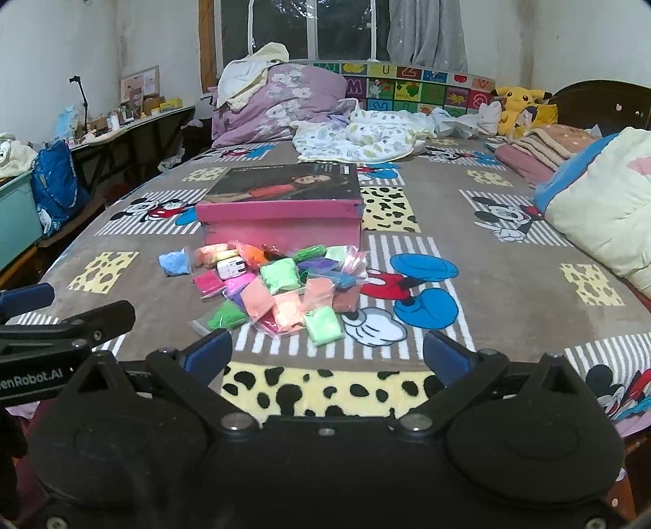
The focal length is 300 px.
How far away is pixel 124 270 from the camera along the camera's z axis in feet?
1.653

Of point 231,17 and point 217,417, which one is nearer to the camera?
point 217,417

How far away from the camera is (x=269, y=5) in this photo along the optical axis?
4.595ft

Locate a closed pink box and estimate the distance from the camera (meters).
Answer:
(280,215), 0.488 meters

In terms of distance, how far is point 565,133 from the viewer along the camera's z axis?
853mm

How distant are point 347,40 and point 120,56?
1760 millimetres

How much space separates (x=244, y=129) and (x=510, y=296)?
53.46 inches

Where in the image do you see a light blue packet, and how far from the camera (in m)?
(175,262), 0.474 m

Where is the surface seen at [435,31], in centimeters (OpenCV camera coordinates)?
(66.6, -143.0, 137.5)

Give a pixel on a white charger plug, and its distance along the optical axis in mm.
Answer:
(231, 268), 467 mm

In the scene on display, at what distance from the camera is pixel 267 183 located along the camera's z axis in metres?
0.545

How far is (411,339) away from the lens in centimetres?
38.0

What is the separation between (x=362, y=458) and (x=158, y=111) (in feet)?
7.573

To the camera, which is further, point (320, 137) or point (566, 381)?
point (320, 137)

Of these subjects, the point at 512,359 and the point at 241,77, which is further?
the point at 241,77

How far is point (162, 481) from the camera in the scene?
36 mm

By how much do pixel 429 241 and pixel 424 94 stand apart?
62.62 inches

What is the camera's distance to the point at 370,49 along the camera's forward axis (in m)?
1.556

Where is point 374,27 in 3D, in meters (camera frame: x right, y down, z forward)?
(0.292, -1.466, 1.456)

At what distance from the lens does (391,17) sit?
1380 mm
